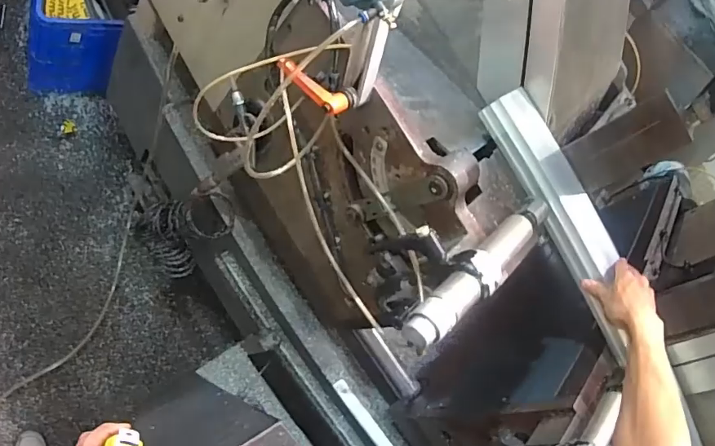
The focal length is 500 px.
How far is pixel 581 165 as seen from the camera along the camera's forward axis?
27.88 inches

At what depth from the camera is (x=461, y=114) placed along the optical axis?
725 mm

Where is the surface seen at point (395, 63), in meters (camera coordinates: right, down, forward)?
(0.058, -0.243, 0.737)

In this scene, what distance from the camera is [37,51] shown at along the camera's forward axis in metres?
1.168

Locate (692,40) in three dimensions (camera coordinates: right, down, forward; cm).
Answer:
(114.8, -57.6, 134.4)

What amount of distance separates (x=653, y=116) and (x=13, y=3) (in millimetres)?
1924

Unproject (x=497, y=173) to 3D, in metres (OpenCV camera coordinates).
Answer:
(0.194, -0.066, 0.674)

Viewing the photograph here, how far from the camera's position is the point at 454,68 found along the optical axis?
76.4 cm

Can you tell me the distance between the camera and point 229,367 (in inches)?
42.30

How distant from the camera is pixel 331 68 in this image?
0.586 m

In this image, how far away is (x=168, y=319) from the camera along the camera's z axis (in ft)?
4.646

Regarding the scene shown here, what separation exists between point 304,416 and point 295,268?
78.9 cm

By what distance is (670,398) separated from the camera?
0.410m

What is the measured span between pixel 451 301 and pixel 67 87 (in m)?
1.489

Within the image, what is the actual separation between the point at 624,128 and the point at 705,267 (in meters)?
0.293

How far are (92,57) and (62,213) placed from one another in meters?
0.484

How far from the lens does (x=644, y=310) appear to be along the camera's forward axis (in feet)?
1.748
